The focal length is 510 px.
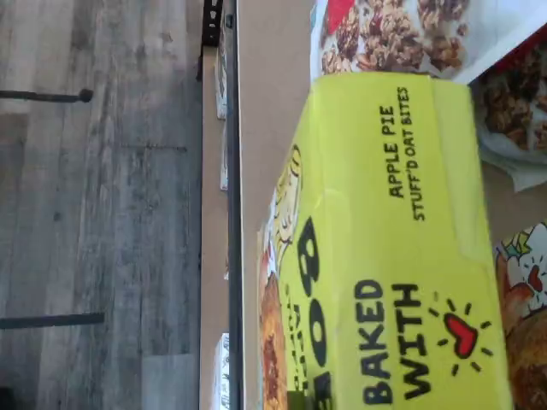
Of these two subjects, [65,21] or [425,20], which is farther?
[65,21]

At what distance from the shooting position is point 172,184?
1.072 meters

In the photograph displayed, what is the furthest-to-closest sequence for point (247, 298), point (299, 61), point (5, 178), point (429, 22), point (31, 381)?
point (5, 178), point (31, 381), point (299, 61), point (247, 298), point (429, 22)

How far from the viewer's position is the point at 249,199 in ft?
0.981

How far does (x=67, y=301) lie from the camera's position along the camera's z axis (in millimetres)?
954

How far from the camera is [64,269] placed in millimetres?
972

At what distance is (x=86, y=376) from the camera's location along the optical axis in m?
0.915

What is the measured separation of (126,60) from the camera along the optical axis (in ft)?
3.800

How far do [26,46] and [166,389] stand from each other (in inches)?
31.05

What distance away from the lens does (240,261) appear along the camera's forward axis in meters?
0.290

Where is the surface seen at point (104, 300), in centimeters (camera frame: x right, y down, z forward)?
(-32.9, 16.0, 96.6)

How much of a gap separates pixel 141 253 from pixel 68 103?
0.366 metres

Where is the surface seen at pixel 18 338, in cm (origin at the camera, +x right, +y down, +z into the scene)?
(-46.4, 22.0, 91.7)

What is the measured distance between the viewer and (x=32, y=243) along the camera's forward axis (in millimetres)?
980

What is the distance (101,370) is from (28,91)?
1.964 feet

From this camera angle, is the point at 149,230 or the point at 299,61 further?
the point at 149,230

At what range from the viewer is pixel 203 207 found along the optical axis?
991 mm

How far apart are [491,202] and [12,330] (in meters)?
0.874

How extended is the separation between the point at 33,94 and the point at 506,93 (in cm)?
103.9

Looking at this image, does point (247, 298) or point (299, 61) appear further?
point (299, 61)

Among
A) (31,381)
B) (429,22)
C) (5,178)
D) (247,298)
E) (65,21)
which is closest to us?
(429,22)

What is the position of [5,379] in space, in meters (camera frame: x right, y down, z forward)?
(-0.474, 0.284, 0.891)

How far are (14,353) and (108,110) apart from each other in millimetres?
514
